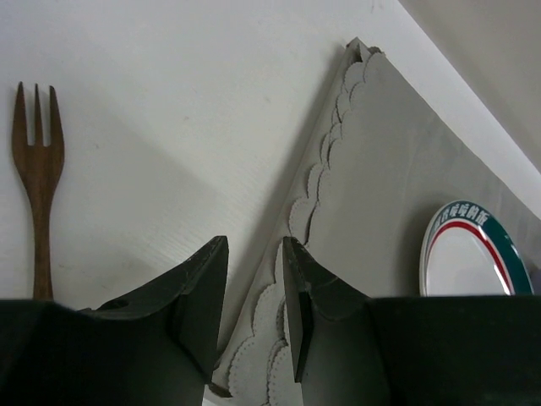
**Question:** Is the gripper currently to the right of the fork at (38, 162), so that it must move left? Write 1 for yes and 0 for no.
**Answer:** 1

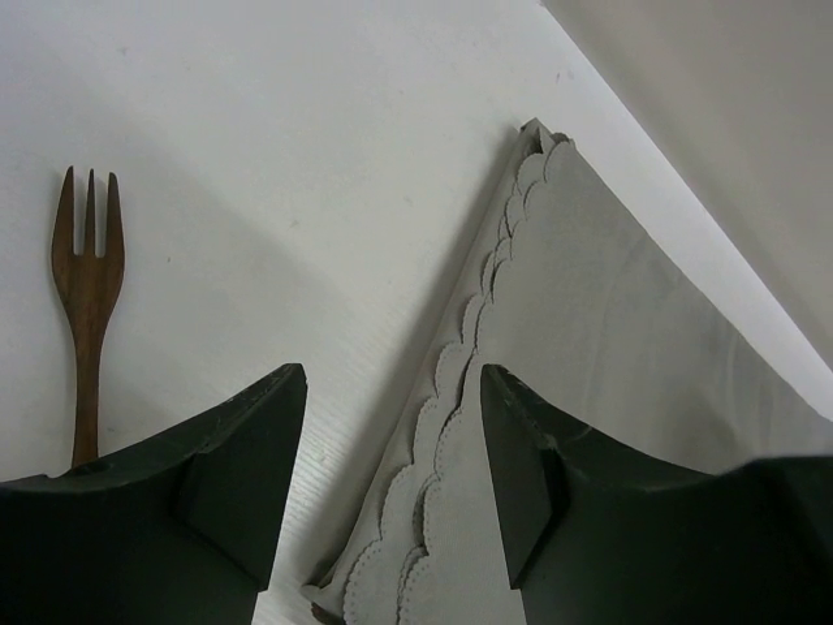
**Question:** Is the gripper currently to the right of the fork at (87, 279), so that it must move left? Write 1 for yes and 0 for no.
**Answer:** 1

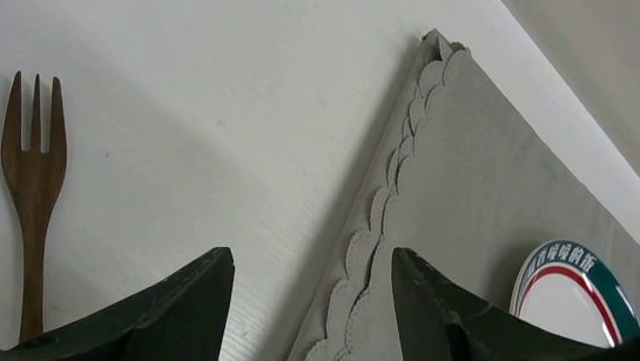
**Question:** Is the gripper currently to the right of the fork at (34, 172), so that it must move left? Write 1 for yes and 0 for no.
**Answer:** 1

